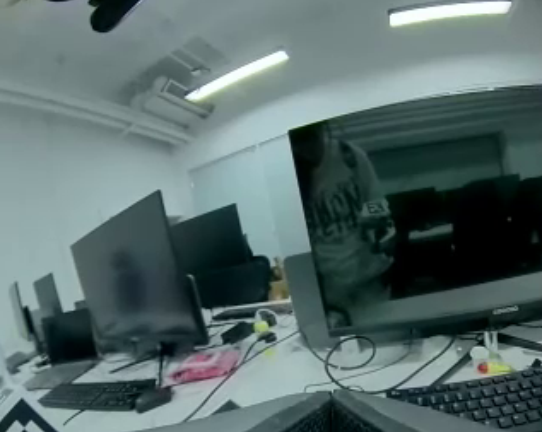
<question>Hey, which is nearer the camera, the surface at <433, 142> or the surface at <146, 209>?</question>
<answer>I'd say the surface at <433, 142>.</answer>
<question>Checking: how far is the big dark monitor at pixel <457, 198> from my camera right now? [inches]</question>
<answer>Maybe 12.9 in.</answer>
<question>The surface at <209, 349> and the surface at <441, 115>: which one is nearer to the camera?</question>
<answer>The surface at <441, 115> is the nearer one.</answer>
<question>Estimate depth: the surface at <394, 429>. [inches]</question>
<answer>2.1 in.</answer>
